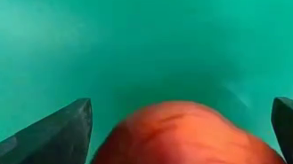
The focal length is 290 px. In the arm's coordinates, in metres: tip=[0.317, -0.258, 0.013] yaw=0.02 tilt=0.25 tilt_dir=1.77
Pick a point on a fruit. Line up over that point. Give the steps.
Fruit: pixel (190, 161)
Going straight down, the gripper lands at: (188, 110)
Error right in the picture ≈ -0.001 m
Error up in the picture ≈ -0.004 m
Picture right, in the arm's axes = (cos(yaw), sin(yaw)) = (cos(0.02), sin(0.02)) = (1.000, 0.020)
Picture up, in the arm's axes = (-sin(yaw), cos(yaw)) = (-0.020, 1.000)
Move = error right · picture right + error up · picture up = -0.001 · (1.000, 0.020) + (-0.004) · (-0.020, 1.000) = (-0.001, -0.004) m
Goal = tip + move = (0.317, -0.258) + (-0.001, -0.004) = (0.316, -0.262) m
Length of the move = √((-0.001)² + (-0.004)²) = 0.004 m
Already lined up (within 0.02 m)? 0.004 < 0.02, so yes
